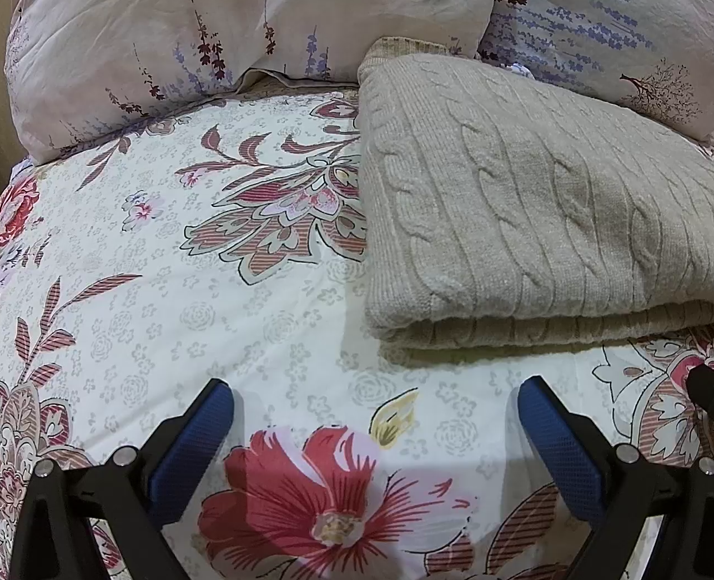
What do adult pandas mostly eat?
Adult giant pandas mostly eat bamboo.
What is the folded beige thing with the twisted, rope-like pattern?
It is a folded cable-knit item, such as a sweater or a blanket.
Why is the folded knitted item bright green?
It isn't green; the folded knitted item is beige.
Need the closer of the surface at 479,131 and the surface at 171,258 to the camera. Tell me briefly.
The surface at 479,131, it seems.
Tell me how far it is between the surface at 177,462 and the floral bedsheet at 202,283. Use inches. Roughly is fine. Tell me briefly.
Close to 3 inches.
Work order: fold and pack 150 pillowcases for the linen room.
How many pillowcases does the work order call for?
150 pillowcases
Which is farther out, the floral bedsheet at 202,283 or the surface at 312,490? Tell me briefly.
The floral bedsheet at 202,283 is further.
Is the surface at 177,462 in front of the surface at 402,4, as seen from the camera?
yes
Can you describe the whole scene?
A folded beige cable-knit item lies on a white sheet printed with red and pink flowers. Pillows with a small floral print are behind it. Black gripper fingers with blue pads reach in from the bottom of the view.
